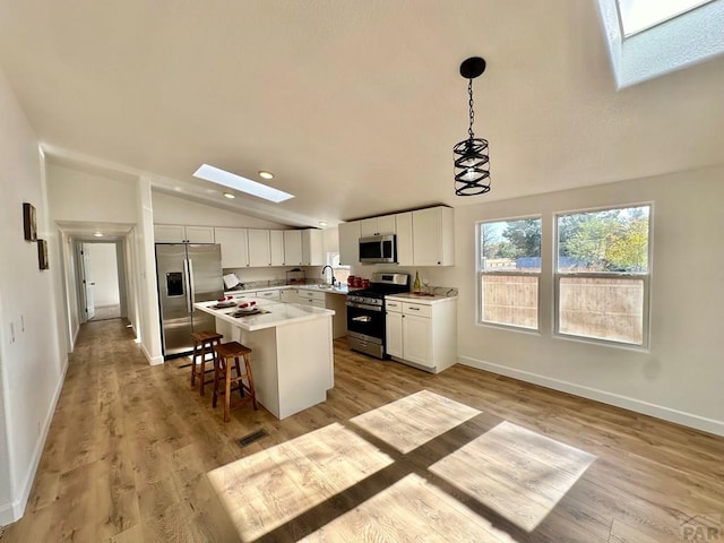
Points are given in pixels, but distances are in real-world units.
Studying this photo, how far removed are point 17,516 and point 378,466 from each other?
7.06ft

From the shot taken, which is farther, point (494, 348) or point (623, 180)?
point (494, 348)

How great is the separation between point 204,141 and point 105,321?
7.23 meters

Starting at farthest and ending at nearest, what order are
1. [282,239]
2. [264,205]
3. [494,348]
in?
[282,239], [264,205], [494,348]

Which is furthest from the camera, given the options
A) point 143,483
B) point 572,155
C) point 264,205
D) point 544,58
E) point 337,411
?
point 264,205

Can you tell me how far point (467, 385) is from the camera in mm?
3549

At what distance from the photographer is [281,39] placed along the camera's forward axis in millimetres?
1721

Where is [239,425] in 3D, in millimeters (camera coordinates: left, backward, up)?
(1094, -2779, -1377)

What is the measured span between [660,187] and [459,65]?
7.18ft

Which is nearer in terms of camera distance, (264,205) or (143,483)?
(143,483)

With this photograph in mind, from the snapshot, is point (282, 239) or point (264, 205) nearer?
point (264, 205)

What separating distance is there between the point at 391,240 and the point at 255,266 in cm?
297

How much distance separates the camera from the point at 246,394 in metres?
3.40

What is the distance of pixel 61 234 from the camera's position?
5.14 meters

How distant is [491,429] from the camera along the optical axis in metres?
2.64

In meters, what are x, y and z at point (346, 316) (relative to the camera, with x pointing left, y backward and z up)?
(0.27, -5.51, -0.79)

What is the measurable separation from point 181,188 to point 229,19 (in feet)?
12.3

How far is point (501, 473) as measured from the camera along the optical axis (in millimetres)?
2105

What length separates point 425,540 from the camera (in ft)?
5.30

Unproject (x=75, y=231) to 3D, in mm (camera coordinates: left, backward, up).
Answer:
(4607, -5008, 645)

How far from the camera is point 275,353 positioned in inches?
113

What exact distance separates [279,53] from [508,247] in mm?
3076

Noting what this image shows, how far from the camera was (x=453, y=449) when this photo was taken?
7.79 feet
